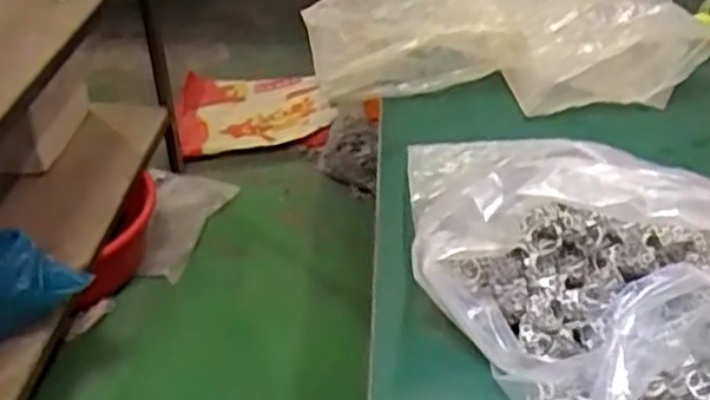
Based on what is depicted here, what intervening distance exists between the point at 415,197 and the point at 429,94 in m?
0.21

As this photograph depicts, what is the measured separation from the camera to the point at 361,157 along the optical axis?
176.7 cm

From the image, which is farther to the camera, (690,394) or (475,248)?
(475,248)

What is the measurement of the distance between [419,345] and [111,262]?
1.02 m

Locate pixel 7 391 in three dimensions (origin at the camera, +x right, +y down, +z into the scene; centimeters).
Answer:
(-52.3, 28.7, 119.0)

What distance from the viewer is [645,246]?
57.2 centimetres

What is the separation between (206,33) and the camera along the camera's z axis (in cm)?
226.2

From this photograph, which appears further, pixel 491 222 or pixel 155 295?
pixel 155 295

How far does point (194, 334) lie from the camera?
5.049 ft

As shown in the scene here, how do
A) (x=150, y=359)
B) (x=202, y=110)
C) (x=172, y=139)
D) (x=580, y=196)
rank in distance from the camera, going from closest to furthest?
1. (x=580, y=196)
2. (x=150, y=359)
3. (x=172, y=139)
4. (x=202, y=110)

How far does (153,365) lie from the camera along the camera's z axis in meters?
1.45

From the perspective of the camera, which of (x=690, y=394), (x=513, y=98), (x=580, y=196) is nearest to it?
(x=690, y=394)

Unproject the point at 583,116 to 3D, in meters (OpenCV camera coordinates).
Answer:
(0.227, -0.084, 0.807)

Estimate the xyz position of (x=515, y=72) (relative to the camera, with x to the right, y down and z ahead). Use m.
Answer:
(0.167, -0.133, 0.840)

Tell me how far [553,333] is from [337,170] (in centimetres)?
130.1

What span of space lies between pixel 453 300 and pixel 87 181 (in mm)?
1255

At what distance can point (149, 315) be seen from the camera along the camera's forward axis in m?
1.56

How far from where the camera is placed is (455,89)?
0.84 metres

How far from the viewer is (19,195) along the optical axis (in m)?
1.58

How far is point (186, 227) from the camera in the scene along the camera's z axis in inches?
71.07

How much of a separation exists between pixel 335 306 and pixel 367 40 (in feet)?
2.60

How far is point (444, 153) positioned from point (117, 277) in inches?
39.23

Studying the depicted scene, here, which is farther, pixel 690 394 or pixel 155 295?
pixel 155 295
